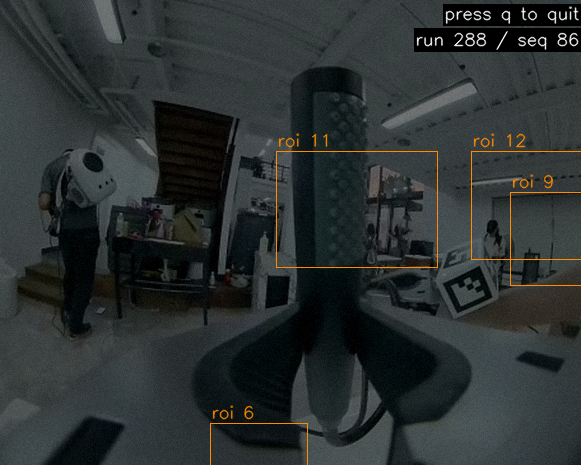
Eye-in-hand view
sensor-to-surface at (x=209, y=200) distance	13 feet
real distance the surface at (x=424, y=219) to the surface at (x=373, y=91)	16 feet
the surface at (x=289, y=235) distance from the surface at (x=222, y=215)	3 feet
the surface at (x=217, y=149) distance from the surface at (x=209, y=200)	4 feet
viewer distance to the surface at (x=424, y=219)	17 feet
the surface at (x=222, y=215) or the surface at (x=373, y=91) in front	The surface at (x=373, y=91)
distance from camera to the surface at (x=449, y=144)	8 feet
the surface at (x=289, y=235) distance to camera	9 feet
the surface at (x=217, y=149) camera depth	10 feet
